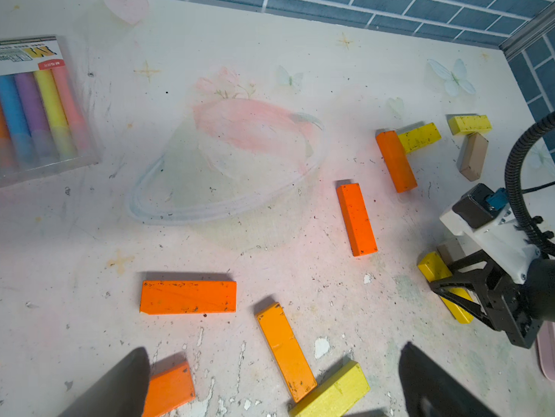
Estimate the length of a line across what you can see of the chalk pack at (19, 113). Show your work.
Physical size: about 13.8 cm
Opposite edges: (0, 41), (36, 177)
Apparent size = sqrt((36 - 0)^2 + (177 - 41)^2) = 141 px
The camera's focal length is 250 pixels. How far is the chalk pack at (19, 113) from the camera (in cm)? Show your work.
Distance = focal length * physical size / apparent size = 250 * 13.8 / 141 = 24.5 cm
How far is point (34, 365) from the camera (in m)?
0.212
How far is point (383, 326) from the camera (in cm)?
31.5
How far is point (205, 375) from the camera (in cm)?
24.6
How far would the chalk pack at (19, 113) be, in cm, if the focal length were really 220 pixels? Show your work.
Distance = focal length * physical size / apparent size = 220 * 13.8 / 141 = 21.5 cm
